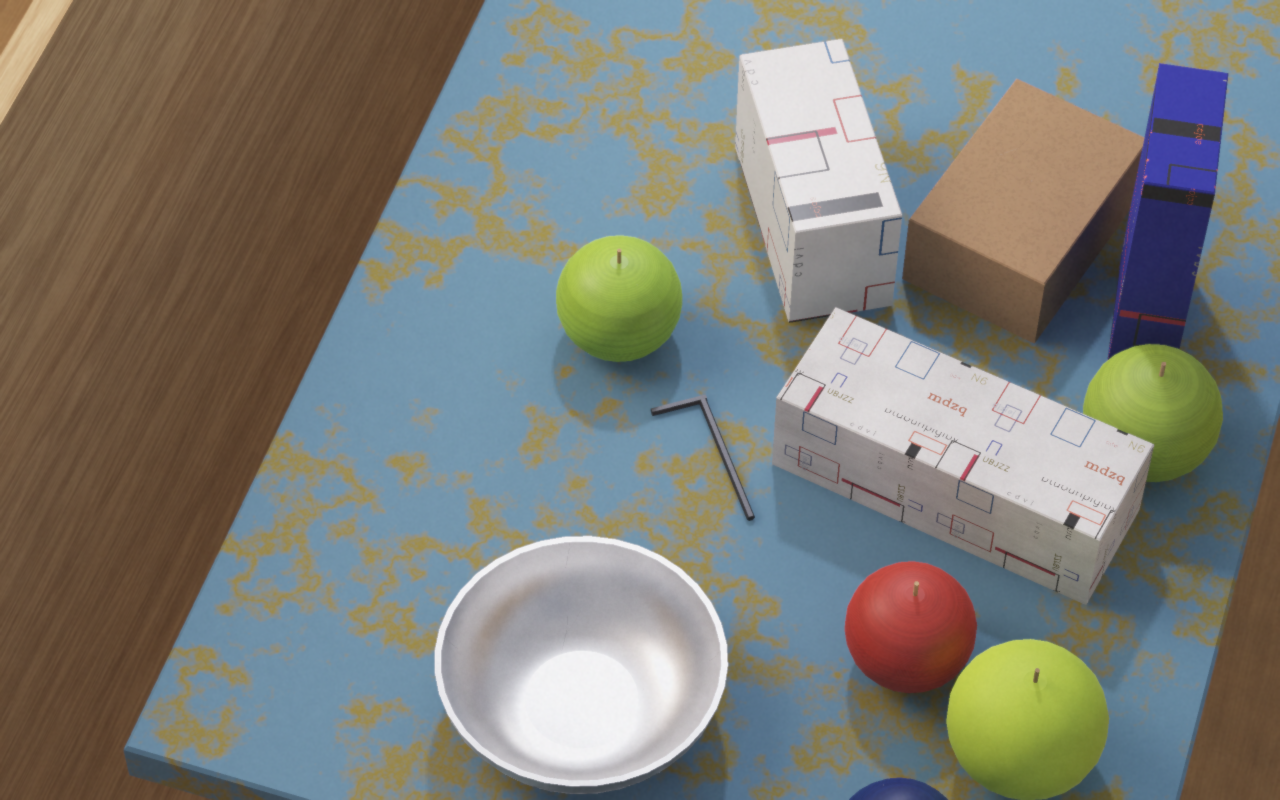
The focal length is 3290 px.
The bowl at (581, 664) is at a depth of 1.7 metres.
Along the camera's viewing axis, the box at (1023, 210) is 1.8 metres out.
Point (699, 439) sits 1.8 metres from the camera.
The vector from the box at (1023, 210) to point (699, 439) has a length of 0.2 metres.
